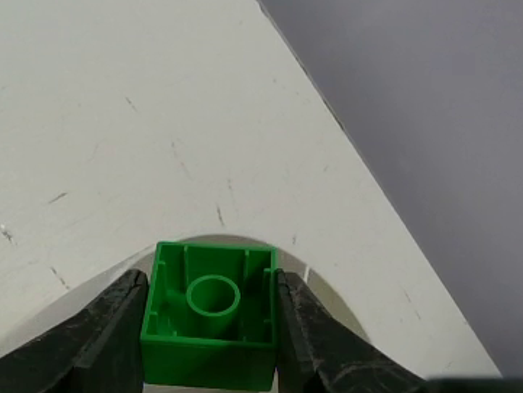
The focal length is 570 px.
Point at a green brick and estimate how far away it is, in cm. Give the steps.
Position in the image: (209, 334)
Endpoints: (207, 386), (213, 246)
Size in the image = sqrt((213 - 207)^2 + (386 - 246)^2) = 140 px
Real size ≈ 3.6 cm
Distance = focal length * real size / size in the image = 570 * 3.6 / 140 = 14.7 cm
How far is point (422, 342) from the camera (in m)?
0.421
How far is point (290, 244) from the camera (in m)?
0.359
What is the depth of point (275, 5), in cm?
48.0
